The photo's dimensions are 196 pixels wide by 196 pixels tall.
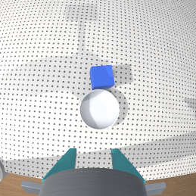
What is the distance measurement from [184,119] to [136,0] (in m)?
0.465

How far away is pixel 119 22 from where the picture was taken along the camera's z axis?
0.414 metres

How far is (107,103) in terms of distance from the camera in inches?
14.70

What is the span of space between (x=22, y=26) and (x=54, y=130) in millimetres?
342

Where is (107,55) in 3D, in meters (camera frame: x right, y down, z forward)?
(0.029, -0.122, 0.394)

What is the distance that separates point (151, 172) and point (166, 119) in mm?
175

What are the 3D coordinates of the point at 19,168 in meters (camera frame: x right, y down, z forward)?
(-0.224, 0.198, 0.321)

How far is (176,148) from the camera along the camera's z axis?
39.8 cm

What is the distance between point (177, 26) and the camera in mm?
457

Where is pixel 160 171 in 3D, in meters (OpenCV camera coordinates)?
(0.206, 0.231, 0.382)

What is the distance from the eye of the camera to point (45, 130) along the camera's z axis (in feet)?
1.135

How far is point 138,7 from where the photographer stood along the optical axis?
1.434 ft

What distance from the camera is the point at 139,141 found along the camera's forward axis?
1.250 ft

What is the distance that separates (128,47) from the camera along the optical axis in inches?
16.03

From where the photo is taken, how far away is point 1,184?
103.6cm
